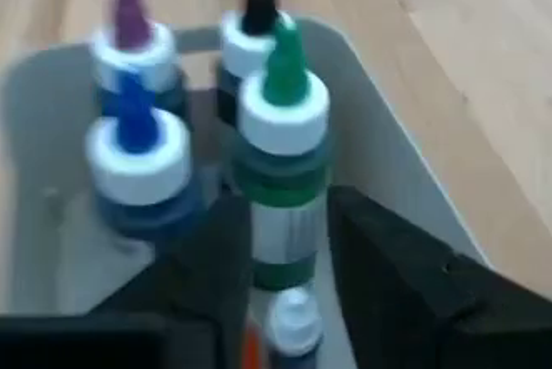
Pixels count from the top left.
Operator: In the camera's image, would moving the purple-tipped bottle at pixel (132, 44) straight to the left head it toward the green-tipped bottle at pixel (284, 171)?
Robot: no
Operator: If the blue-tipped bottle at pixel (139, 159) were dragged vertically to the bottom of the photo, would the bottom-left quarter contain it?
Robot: yes
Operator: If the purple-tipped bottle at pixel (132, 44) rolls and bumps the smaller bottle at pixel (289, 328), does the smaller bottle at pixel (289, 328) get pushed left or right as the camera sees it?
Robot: right
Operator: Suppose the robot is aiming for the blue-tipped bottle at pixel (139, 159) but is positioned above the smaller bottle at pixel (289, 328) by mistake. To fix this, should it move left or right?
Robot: left
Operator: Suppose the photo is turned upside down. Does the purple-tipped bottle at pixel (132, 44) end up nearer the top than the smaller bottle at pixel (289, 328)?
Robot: no
